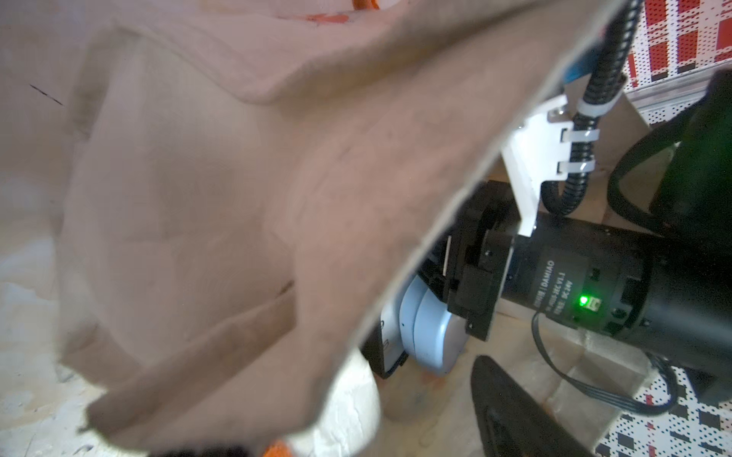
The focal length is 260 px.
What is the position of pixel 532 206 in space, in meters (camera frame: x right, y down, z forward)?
(0.086, -0.009, 0.135)

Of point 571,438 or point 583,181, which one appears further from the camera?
point 583,181

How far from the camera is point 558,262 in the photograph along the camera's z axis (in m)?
0.13

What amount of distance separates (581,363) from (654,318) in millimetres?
66

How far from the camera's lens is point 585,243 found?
0.436ft

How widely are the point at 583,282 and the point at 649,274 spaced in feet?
0.09

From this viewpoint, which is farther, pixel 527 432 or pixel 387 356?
pixel 387 356

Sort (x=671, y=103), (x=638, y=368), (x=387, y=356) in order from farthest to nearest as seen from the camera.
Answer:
(x=671, y=103), (x=387, y=356), (x=638, y=368)

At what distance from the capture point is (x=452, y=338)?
7.87 inches

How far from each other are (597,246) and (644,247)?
0.02 meters

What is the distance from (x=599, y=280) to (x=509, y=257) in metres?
0.04

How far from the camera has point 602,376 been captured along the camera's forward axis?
0.16 meters

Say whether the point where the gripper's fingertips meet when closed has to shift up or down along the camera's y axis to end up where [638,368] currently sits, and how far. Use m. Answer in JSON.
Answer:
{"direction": "down", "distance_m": 0.026}

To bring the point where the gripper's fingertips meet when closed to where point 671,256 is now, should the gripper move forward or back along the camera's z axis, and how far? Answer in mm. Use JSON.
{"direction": "forward", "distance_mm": 25}

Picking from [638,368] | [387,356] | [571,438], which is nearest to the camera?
[571,438]

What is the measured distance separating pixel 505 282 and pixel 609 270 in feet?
0.15

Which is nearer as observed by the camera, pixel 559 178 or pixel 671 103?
pixel 559 178

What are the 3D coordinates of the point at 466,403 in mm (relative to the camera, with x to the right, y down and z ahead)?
(70, 121, 186)

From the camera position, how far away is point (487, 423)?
84 mm

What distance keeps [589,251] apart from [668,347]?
49 mm

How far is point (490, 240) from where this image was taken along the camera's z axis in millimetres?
139

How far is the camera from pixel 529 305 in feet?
0.47

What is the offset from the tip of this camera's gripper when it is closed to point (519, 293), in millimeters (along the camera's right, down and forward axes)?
(84, -15, 49)

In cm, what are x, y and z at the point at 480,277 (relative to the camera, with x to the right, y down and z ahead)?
(6.1, 2.7, 14.1)

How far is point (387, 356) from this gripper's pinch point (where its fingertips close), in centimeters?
12.7

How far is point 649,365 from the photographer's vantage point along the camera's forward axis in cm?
14.2

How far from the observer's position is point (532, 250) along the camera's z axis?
13.9 cm
